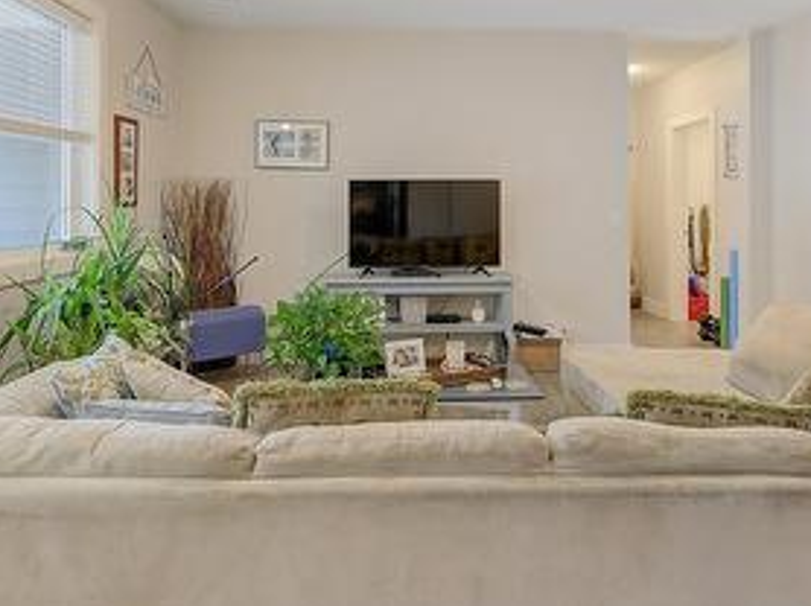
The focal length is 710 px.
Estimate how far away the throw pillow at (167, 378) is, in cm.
192.3
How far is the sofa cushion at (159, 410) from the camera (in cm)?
168.8
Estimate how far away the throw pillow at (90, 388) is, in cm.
190.8
